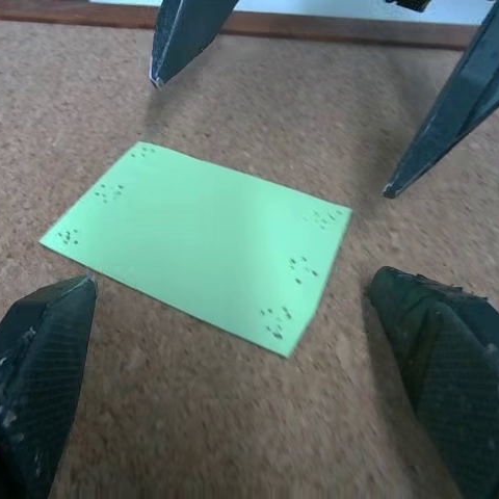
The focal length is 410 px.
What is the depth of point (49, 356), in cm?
7.3
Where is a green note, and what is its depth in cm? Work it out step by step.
Location: (231, 246)
Edges: (95, 185), (323, 285)
Size in pixels = sqrt((323 - 95)^2 + (285 - 185)^2) = 249 px
Physical size: about 7.4 cm
Depth = focal length * physical size / size in pixels = 410 * 7.4 / 249 = 12.2 cm
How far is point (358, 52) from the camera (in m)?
0.172
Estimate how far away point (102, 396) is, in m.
0.091
